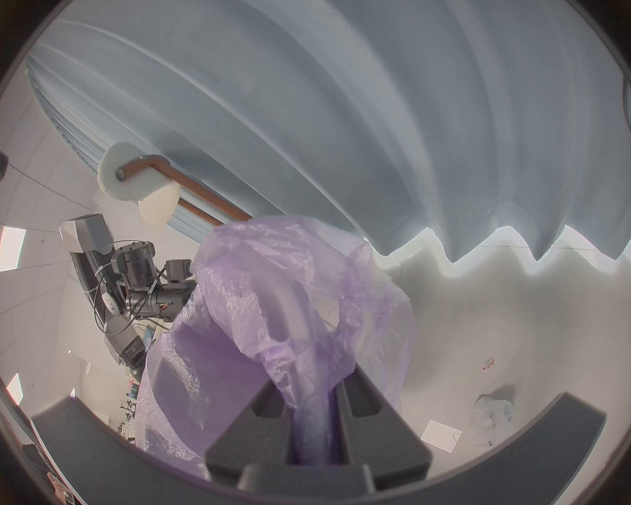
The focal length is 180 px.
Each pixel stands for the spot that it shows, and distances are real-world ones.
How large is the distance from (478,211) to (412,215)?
6.64 inches

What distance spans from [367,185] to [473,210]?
0.22 metres

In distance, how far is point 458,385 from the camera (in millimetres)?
254

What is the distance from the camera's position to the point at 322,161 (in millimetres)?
319

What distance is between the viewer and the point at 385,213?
41.1 centimetres

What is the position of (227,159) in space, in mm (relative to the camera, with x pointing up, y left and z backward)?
(227, 215, -382)

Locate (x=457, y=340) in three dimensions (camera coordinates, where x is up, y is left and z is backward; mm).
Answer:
(-195, -320, -307)

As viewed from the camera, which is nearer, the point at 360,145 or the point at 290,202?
the point at 360,145

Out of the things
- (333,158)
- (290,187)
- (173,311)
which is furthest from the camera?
(290,187)

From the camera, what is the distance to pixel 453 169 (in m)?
0.21

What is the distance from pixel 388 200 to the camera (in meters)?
0.39

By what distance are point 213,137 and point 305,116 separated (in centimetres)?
23.7

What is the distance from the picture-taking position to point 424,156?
0.20 metres

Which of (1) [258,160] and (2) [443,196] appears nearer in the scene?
(2) [443,196]

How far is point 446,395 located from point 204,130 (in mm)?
792

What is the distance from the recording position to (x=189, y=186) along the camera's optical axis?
1.210 feet

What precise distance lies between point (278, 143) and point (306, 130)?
0.179 ft

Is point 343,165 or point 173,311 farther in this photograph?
point 343,165

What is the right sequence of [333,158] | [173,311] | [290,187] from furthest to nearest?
[290,187] > [333,158] > [173,311]

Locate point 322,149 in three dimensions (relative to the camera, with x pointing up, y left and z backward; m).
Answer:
(0.189, -0.013, -0.301)

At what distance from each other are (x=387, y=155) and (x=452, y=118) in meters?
0.15

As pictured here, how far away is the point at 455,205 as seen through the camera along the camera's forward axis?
0.834ft

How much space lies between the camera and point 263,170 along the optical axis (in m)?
0.41
